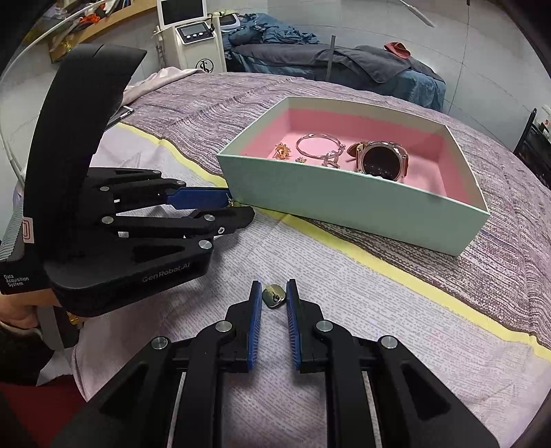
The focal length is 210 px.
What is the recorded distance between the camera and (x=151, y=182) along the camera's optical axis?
0.130m

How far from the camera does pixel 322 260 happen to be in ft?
0.444

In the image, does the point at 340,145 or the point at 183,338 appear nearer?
the point at 183,338

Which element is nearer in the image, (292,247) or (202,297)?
(202,297)

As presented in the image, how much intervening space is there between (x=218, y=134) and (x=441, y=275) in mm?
287

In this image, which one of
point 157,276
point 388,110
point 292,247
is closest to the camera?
point 157,276

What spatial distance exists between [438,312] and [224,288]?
0.462ft

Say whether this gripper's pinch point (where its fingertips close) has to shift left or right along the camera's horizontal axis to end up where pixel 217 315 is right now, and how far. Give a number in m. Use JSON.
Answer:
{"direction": "left", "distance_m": 0.035}

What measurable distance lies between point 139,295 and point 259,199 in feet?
0.374

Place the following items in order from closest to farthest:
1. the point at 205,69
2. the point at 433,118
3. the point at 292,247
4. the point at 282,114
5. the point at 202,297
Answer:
the point at 202,297 → the point at 292,247 → the point at 282,114 → the point at 433,118 → the point at 205,69

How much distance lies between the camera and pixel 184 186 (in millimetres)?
148

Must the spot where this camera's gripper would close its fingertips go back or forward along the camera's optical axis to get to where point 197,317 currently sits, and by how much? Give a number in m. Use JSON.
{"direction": "back", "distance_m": 0.018}

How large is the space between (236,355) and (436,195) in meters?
0.128

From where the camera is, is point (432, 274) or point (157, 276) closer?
point (157, 276)

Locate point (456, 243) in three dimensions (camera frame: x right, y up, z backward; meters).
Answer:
(0.129, -0.008, -0.109)

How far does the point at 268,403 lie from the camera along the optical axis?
3.14 inches

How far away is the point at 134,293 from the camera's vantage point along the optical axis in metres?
0.070

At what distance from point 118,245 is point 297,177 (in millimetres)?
109

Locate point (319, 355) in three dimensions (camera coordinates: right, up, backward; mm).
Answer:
(16, -44, -66)

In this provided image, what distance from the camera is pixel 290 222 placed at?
0.520 ft

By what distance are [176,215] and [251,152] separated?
9.0 centimetres

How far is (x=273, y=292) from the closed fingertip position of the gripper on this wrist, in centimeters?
0.7

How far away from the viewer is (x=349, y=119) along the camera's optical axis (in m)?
0.212

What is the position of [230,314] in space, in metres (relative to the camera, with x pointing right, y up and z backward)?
(-0.020, -0.037, -0.088)

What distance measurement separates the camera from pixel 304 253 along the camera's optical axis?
0.140m

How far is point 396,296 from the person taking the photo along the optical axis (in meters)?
0.111

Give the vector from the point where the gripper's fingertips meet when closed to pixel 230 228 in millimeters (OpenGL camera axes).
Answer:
(-31, 39, -9)
